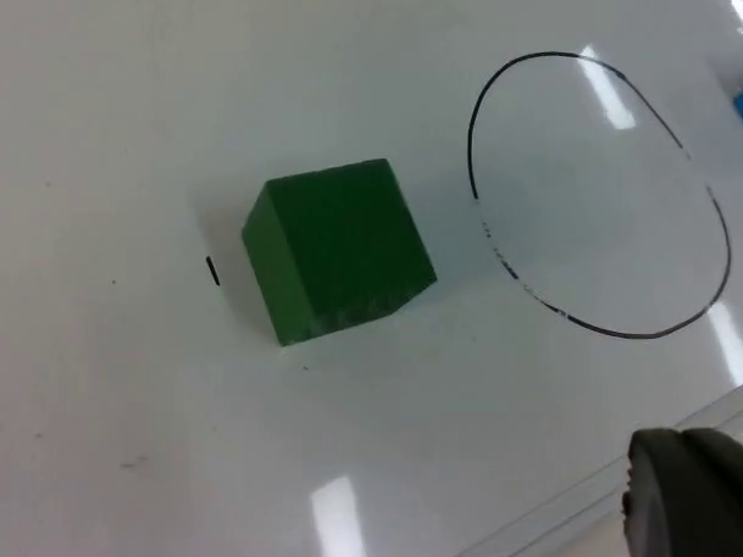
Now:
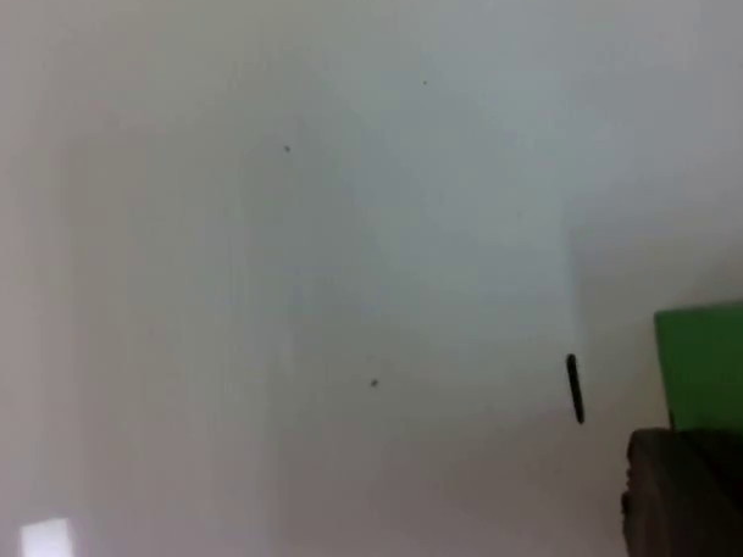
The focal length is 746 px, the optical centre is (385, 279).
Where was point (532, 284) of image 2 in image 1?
[193, 226]
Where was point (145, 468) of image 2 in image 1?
[11, 330]
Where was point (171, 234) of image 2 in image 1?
[6, 224]
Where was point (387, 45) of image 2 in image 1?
[102, 130]
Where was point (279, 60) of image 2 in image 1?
[49, 142]
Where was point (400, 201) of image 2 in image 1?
[121, 197]
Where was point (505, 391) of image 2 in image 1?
[188, 274]
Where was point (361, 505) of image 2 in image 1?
[125, 332]
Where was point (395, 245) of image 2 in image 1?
[122, 217]
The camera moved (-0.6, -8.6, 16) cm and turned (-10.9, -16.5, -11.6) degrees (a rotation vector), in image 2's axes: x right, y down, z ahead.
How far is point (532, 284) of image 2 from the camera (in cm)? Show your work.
In image 1: (193, 226)
Lens distortion: small
With the camera's turn undone = (193, 226) rotated by (10.9, 16.5, 11.6) degrees = (437, 67)
Parallax in y = 67 − 284 = -217 px
Pixels from centre = 67 − 279 = -212 px
Depth = (focal length × move down − pixels from centre × move ahead) / parallax = (746 × (-8.6) − (-212) × 16) / (-217) = (-6415.6 − (-3392)) / (-217) = -3023.6 / (-217) = 13.9 cm
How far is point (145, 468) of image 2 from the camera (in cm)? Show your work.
In image 1: (11, 330)
Lens distortion: small
With the camera's turn undone = (11, 330) rotated by (10.9, 16.5, 11.6) degrees = (259, 140)
Parallax in y = 140 − 468 = -328 px
Pixels from centre = 140 − 279 = -139 px
Depth = (focal length × move down − pixels from centre × move ahead) / parallax = (746 × (-8.6) − (-139) × 16) / (-328) = (-6415.6 − (-2224)) / (-328) = -4191.6 / (-328) = 12.8 cm
